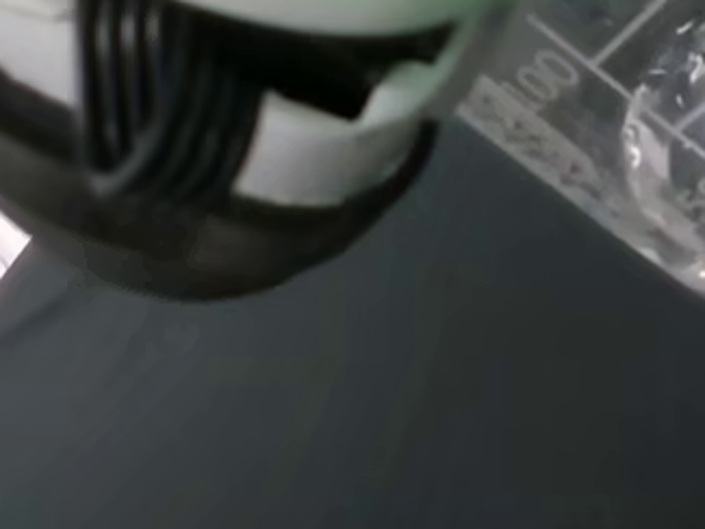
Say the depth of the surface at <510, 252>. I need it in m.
It's roughly 0.365 meters from the lens.

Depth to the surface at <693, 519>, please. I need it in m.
Estimated at 0.236 meters.

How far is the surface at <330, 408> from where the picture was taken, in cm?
The camera is 37.0 centimeters from the surface at <330, 408>.

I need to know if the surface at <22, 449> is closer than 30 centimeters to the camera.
No.

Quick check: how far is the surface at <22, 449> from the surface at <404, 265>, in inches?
Somewhere around 8.2 inches.

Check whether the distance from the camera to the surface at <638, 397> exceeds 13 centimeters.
Yes.

